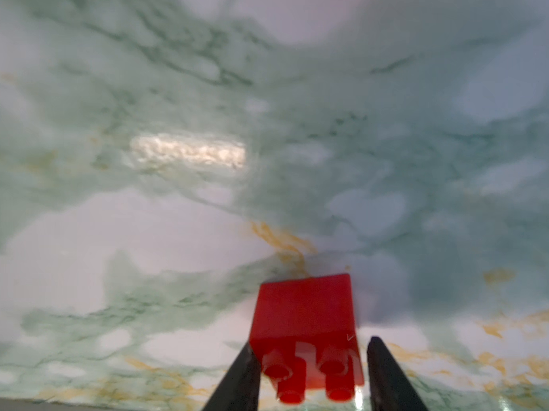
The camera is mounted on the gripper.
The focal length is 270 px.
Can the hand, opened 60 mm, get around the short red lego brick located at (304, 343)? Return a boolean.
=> true
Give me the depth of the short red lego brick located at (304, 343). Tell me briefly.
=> It's 74 mm away.
